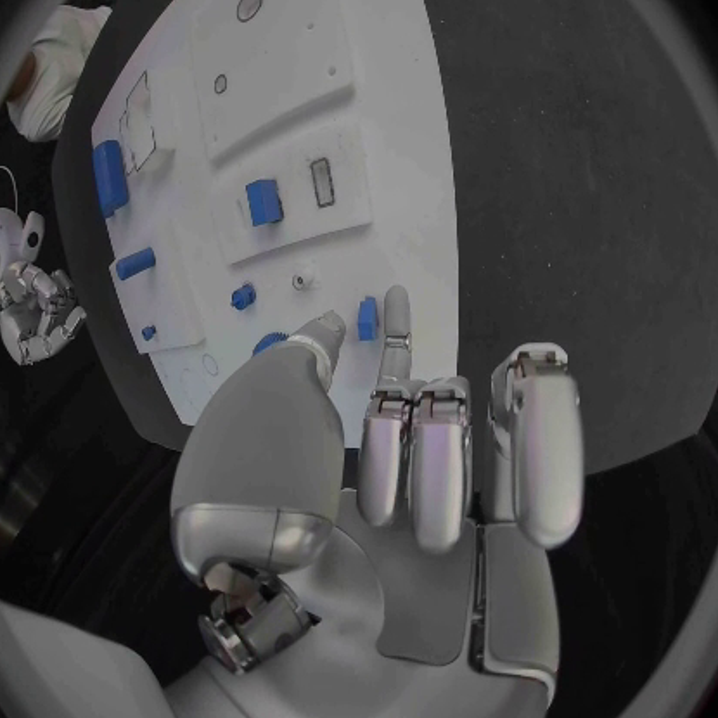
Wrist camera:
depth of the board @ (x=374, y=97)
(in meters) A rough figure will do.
around 0.10 m
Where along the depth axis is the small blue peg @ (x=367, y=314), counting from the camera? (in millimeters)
around 144 mm
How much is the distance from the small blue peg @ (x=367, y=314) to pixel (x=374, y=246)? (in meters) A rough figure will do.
around 0.04 m
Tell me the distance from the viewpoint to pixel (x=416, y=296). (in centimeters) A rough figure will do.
around 15 cm
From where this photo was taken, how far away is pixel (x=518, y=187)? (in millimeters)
around 110 mm
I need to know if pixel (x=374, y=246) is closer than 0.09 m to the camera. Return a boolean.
false
